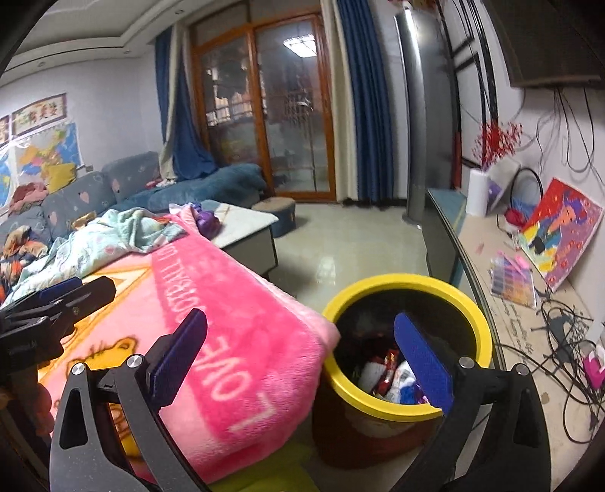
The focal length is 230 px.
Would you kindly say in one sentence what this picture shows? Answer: The picture shows a lived-in room seen from a gripper's camera, with a pink blanket, a yellow-rimmed bin, a blue sofa and a cluttered counter.
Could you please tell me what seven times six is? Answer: Forty-two.
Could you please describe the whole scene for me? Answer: This is a living room with a blue sofa along the left side, a table covered by a bright pink patterned blanket, and a cluttered counter on the right. A bin with a yellow rim stands between them with some items inside, and black gripper parts with blue pads reach in from the bottom and left edges. At the back, wood-framed glass doors are flanked by blue and cream curtains.
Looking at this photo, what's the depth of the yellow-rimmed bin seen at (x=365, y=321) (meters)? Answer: Somewhere near 0.42 metres.
